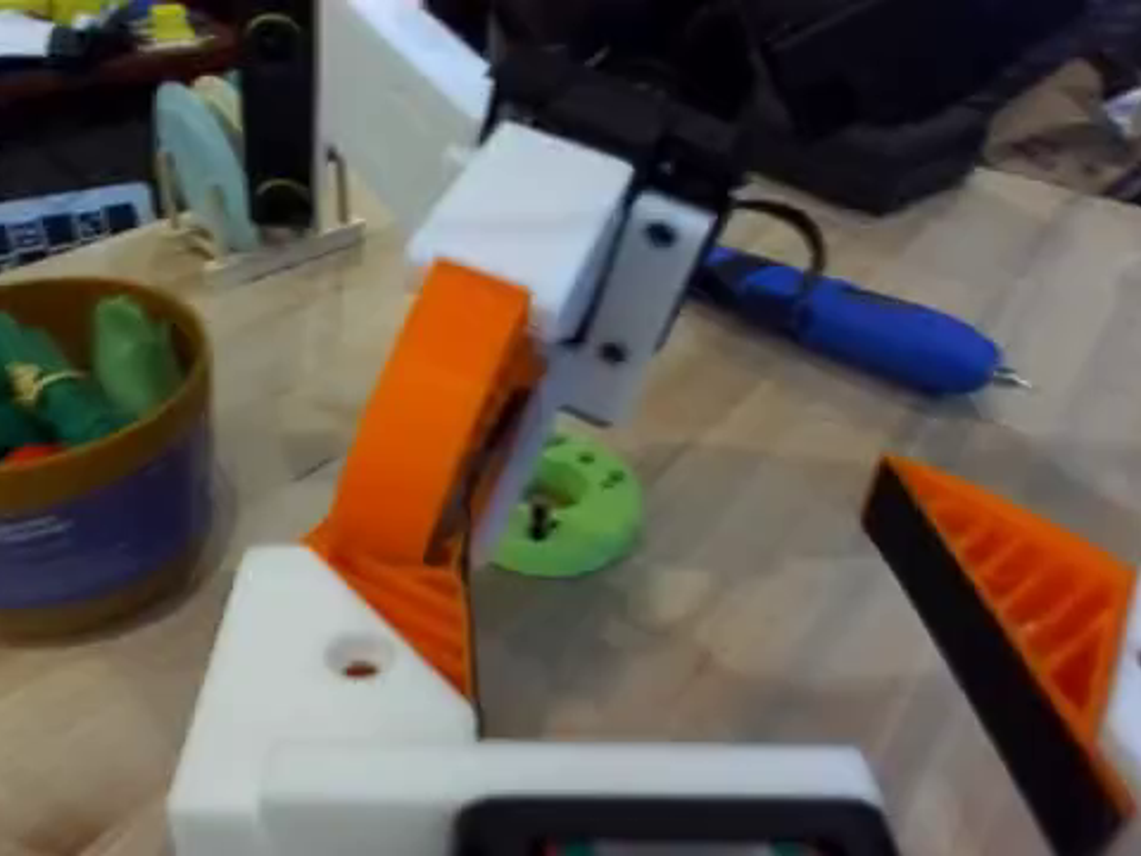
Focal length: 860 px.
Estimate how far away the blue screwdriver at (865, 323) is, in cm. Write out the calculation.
True size ≈ 4.3 cm
Edge pixels: (850, 364), (876, 295)
Size in the image = √((876 − 850)² + (364 − 295)²) = 74 px
Distance from the camera = focal length × true size / size in the image = 860 × 4.3 / 74 = 50.0 cm
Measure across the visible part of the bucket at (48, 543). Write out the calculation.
True size ≈ 15.4 cm
Edge pixels: (14, 285), (23, 636)
Size in the image = √((23 − 14)² + (636 − 285)²) = 351 px
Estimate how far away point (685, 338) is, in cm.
56.2
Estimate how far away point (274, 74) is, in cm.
28.6
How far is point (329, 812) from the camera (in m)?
0.09
